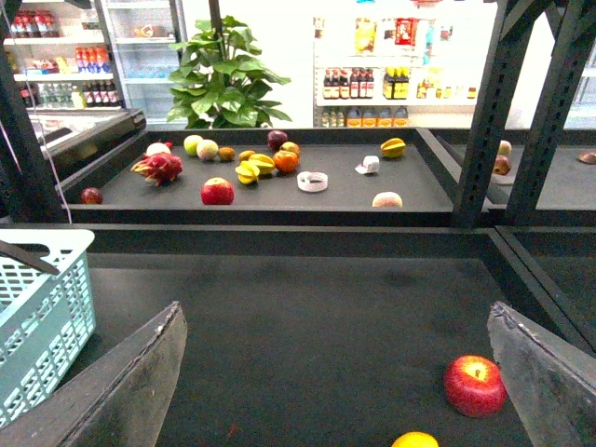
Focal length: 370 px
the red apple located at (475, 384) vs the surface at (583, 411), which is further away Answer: red apple located at (475, 384)
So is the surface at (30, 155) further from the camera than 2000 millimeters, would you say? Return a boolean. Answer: False
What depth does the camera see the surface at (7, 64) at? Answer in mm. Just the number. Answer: 772
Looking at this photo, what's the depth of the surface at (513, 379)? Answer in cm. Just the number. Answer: 8.9
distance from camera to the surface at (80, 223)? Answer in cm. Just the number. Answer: 96.6
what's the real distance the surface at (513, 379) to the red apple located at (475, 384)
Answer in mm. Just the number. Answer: 479
